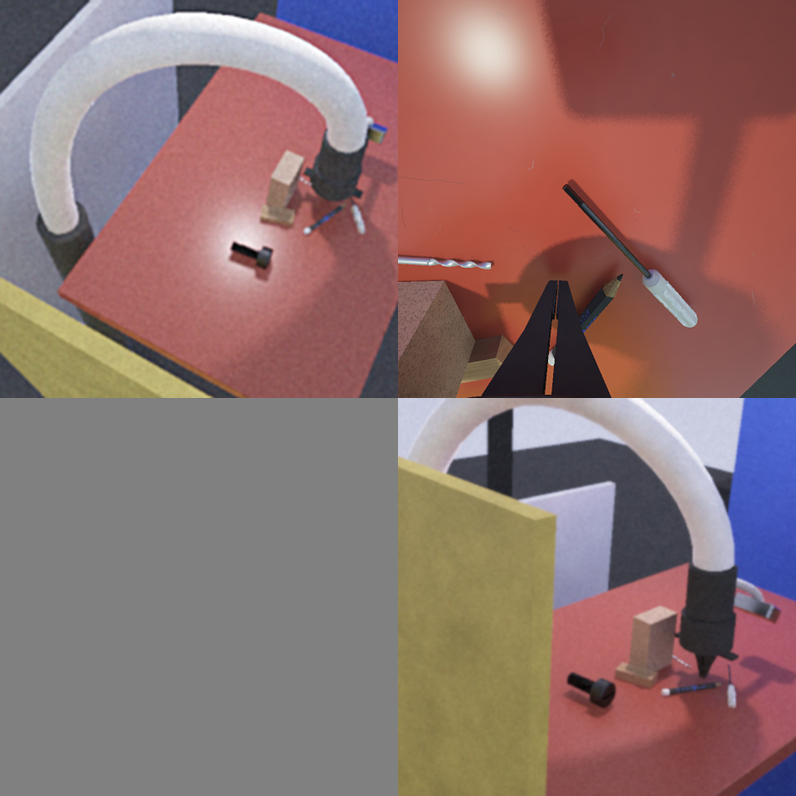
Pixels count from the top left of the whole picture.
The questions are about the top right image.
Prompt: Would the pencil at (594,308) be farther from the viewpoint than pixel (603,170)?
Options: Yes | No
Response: Yes

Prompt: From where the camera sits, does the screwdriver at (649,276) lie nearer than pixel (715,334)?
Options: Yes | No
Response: Yes

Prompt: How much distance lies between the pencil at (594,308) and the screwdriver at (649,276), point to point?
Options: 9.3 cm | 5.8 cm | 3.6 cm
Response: 3.6 cm

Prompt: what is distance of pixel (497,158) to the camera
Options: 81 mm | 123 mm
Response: 81 mm

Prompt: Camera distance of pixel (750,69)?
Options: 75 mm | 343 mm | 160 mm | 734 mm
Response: 75 mm

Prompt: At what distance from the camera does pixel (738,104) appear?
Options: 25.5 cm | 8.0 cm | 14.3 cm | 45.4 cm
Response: 8.0 cm

